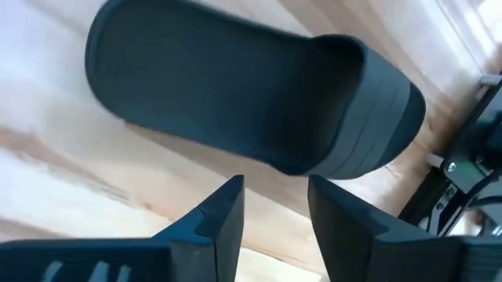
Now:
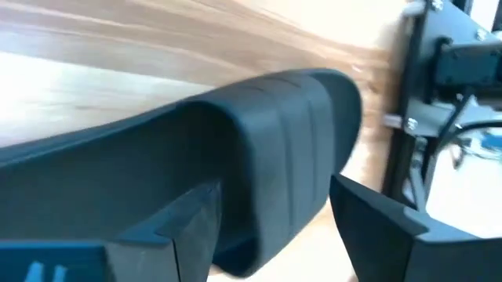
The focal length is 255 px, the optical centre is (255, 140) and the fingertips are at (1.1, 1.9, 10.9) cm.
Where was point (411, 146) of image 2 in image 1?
[443, 189]
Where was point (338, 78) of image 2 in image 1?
[418, 94]
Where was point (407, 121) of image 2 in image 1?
[448, 165]
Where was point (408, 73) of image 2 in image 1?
[463, 129]
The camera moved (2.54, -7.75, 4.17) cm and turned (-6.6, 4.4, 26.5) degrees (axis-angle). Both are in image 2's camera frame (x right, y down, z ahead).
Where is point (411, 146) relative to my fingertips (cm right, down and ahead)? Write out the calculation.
Match in image 1: (443, 189)
Lens distortion: small
With the camera's turn undone = (443, 189) rotated by (6.6, -4.4, -26.5) degrees = (411, 78)
Parallax in y = 78 − 146 = -68 px
Pixels from centre = 78 − 140 = -62 px
Depth = (focal length × move down − pixels from centre × move ahead) ÷ parallax = (255 × (-7.75) − (-62) × 4.17) ÷ (-68) = (-1976.25 − (-258.54)) ÷ (-68) = -1717.71 ÷ (-68) = 25.3 cm
Right of the camera = (x − centre x) × depth ÷ focal length = (411 − 255) × 25.3 ÷ 255 = 15.5 cm
Down from the camera = (y − centre y) × depth ÷ focal length = (146 − 140) × 25.3 ÷ 255 = 0.6 cm
From the fingertips = (right, down, depth) − fingertips = (15.5, 0.6, 25.3) − (1.1, 1.9, 10.9) = (14.4, -1.3, 14.4) cm
Between the fingers? no
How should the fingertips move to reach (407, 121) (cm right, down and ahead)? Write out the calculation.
Match in image 1: (448, 165)
Lens distortion: small
With the camera's turn undone = (448, 165) rotated by (6.6, -4.4, -26.5) degrees = (407, 55)
Parallax in y = 55 − 121 = -66 px
Pixels from centre = 55 − 140 = -85 px
Depth = (focal length × move down − pixels from centre × move ahead) ÷ parallax = (255 × (-7.75) − (-85) × 4.17) ÷ (-66) = (-1976.25 − (-354.45)) ÷ (-66) = -1621.8 ÷ (-66) = 24.6 cm
Right of the camera ≈ 14.8 cm
Down from the camera ≈ -1.9 cm
From the fingertips = (right, down, depth) − fingertips = (14.8, -1.9, 24.6) − (1.1, 1.9, 10.9) = (13.7, -3.8, 13.7) cm
Between the fingers? no
